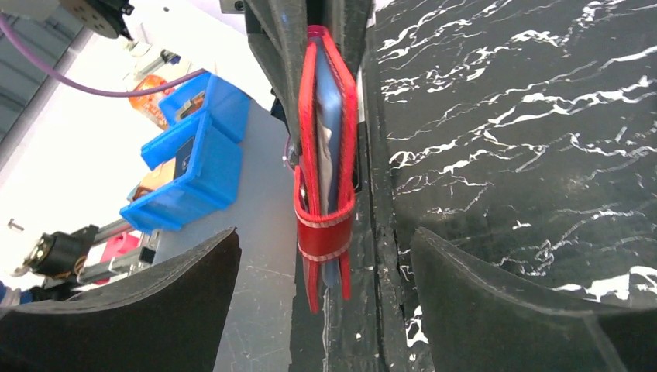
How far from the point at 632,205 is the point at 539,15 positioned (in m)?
0.285

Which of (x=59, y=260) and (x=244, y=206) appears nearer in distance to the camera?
(x=244, y=206)

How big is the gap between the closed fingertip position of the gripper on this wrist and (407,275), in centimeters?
25.7

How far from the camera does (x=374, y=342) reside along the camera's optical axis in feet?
1.194

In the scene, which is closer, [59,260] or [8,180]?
[59,260]

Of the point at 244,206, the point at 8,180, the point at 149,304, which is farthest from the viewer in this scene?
the point at 8,180

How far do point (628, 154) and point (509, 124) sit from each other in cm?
11.5

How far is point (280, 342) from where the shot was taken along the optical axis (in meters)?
0.426

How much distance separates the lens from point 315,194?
0.352ft

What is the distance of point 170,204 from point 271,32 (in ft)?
1.804

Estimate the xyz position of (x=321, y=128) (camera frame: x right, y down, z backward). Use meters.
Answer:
(-0.002, -0.019, -0.103)

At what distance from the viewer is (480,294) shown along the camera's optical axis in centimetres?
7.6

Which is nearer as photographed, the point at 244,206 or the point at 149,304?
the point at 149,304

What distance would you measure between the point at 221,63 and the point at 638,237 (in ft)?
1.509

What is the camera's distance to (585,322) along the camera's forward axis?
4.4 centimetres

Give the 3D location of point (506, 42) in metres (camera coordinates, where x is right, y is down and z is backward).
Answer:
(0.239, -0.199, -0.449)

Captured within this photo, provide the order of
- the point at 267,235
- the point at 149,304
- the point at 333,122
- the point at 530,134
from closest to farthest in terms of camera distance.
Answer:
the point at 149,304 < the point at 333,122 < the point at 530,134 < the point at 267,235

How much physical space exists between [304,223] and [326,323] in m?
0.325

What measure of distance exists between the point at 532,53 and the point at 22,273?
1168mm

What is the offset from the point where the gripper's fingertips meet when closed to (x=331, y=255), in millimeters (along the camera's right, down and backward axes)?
(3, 5, 27)

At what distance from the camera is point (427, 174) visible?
42.2 centimetres

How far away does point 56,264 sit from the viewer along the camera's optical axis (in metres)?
0.822

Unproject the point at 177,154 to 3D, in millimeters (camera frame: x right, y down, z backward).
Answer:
(-292, -67, -646)

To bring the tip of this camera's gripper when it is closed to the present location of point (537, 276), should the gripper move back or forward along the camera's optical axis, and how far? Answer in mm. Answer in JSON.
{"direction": "forward", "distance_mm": 156}

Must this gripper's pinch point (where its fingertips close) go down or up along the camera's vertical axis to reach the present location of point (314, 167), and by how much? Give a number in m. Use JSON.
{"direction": "up", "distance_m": 0.026}

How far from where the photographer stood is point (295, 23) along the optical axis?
4.80 inches

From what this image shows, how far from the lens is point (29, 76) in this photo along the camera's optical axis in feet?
6.749
